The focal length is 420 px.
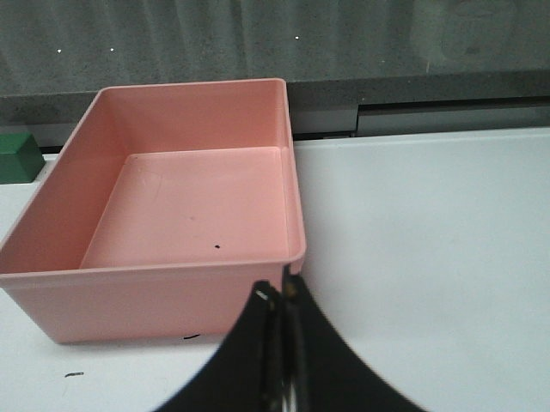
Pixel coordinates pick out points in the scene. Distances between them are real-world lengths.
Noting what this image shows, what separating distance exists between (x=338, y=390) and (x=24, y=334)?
1.332 ft

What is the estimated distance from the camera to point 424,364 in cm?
35.1

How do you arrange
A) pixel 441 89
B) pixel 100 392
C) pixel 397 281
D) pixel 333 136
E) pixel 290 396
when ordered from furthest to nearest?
pixel 333 136 → pixel 441 89 → pixel 397 281 → pixel 100 392 → pixel 290 396

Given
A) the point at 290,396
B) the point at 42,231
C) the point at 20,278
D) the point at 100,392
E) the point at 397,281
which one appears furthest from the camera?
the point at 397,281

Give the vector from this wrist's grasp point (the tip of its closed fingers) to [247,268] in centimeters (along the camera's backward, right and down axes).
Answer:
(-19.4, -2.1, 2.1)

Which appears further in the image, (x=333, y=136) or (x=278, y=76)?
(x=333, y=136)

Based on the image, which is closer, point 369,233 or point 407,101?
point 369,233

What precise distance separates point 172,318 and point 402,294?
0.700 feet

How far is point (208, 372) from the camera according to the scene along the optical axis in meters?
0.073

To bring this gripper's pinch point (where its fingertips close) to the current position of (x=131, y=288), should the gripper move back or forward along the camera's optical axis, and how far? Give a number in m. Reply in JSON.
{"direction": "forward", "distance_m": 0.206}

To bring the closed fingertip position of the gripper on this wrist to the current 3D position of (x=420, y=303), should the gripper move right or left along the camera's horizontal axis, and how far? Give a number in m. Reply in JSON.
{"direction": "right", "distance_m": 0.135}

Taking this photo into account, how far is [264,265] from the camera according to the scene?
1.016 feet

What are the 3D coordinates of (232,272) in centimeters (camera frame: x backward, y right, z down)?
(-31.4, -3.0, 5.7)

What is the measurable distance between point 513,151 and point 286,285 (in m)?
0.569

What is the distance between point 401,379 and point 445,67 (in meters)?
0.420

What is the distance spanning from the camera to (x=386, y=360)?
355mm

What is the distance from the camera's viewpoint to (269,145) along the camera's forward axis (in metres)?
0.601

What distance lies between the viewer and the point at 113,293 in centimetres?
32.5

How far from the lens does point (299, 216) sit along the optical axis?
33.7 centimetres

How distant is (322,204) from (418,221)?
0.109 meters

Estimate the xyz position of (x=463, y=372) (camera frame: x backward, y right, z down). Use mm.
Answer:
(-345, 155, 143)

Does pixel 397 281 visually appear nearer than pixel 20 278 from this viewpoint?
No

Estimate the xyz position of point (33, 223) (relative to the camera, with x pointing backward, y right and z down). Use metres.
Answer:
(-0.368, -0.206, 0.024)

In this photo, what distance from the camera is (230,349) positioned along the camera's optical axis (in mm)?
79

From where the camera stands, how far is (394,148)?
23.22 inches

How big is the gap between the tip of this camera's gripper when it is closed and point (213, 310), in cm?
24.5

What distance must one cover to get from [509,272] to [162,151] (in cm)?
45.0
